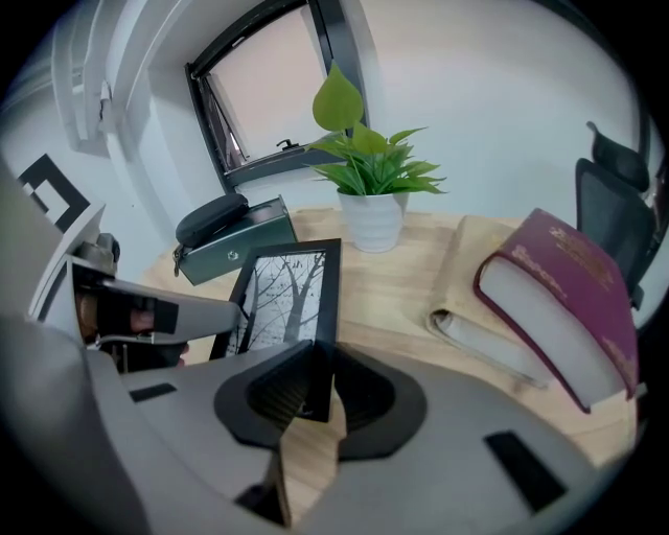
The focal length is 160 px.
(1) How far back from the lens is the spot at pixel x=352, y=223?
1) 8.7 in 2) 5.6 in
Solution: 1
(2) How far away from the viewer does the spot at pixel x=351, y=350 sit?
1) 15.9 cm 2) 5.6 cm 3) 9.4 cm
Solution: 3
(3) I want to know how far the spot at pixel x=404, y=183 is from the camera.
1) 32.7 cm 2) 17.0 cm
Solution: 2
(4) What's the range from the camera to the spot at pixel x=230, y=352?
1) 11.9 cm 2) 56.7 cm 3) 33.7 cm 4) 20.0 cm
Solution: 1
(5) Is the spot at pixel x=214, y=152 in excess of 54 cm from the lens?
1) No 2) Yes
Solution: 2
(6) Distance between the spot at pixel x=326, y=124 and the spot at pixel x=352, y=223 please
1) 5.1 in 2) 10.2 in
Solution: 1
